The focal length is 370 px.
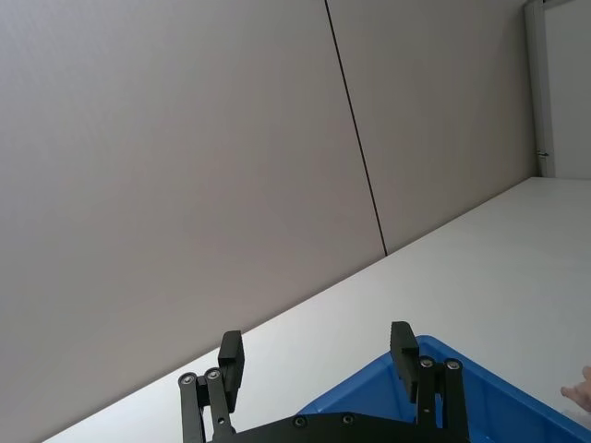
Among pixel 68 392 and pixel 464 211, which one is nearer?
pixel 68 392

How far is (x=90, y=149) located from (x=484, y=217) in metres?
0.661

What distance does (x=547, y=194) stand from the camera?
2.332ft

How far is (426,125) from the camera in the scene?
648 millimetres

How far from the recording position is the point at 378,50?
58.1cm

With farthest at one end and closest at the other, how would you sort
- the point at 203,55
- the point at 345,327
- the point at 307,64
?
the point at 307,64 → the point at 345,327 → the point at 203,55

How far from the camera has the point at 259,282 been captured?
0.541m

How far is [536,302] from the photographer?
1.446 feet

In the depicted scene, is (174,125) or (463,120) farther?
(463,120)

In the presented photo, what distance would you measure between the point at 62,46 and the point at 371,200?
1.552ft

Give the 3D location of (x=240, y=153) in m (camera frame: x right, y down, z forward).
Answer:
(-0.078, -0.086, 0.500)

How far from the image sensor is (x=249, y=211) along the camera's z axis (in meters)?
0.517

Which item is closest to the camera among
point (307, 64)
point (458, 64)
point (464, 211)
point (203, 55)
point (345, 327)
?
point (203, 55)

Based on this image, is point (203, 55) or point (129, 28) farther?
point (203, 55)

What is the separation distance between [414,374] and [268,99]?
43.6 cm

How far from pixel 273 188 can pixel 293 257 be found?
113 mm

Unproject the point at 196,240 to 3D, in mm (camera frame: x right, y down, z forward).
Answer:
(-134, 32, 485)

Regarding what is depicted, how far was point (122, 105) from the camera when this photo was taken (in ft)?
1.401

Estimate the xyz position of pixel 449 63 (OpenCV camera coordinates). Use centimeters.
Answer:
(27.1, -27.2, 64.2)

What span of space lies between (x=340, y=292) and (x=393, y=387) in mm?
265

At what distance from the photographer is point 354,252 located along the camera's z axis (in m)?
0.619

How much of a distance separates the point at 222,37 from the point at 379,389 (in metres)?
0.447

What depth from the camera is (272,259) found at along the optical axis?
1.794 feet
